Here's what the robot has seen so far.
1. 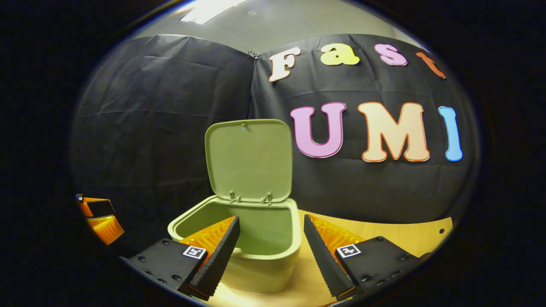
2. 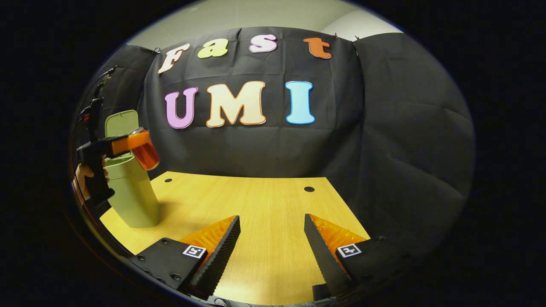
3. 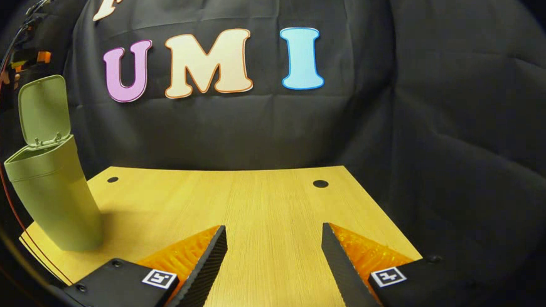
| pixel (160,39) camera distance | 64.4 centimeters |
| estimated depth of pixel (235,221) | 49.2 centimeters |
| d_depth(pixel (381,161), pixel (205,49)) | 15.9 centimeters |
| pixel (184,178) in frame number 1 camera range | 85.3 centimeters |
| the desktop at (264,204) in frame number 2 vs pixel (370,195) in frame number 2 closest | the desktop at (264,204) in frame number 2 |
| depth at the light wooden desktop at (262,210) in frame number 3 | 54.6 centimeters |
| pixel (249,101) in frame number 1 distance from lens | 103.3 centimeters |
